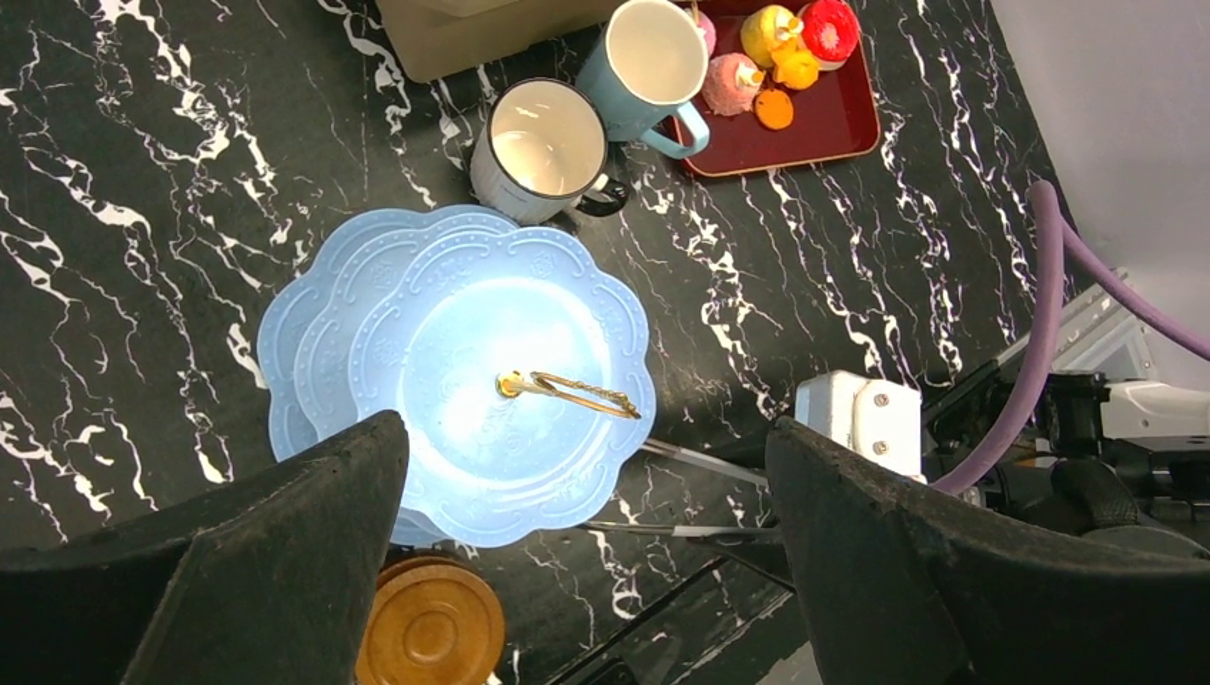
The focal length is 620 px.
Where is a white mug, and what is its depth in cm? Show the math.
Pixel: (540, 149)
Opposite edges: (473, 157), (606, 143)
Apparent size = sqrt((606 - 473)^2 + (157 - 143)^2) = 134 px
Physical size: about 9.8 cm
Distance from the camera = focal length * physical size / apparent size = 620 * 9.8 / 134 = 45.3 cm
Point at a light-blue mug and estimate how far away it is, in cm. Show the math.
Pixel: (641, 79)
Opposite edges: (578, 79), (704, 79)
Apparent size = 704 - 578 = 126 px
Physical size: about 9.7 cm
Distance from the camera = focal length * physical size / apparent size = 620 * 9.7 / 126 = 47.7 cm
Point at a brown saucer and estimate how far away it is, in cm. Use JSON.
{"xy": [434, 631], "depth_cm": 45.7}
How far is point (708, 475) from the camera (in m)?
0.58
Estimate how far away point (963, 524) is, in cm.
8.1
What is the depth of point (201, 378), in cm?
44.0
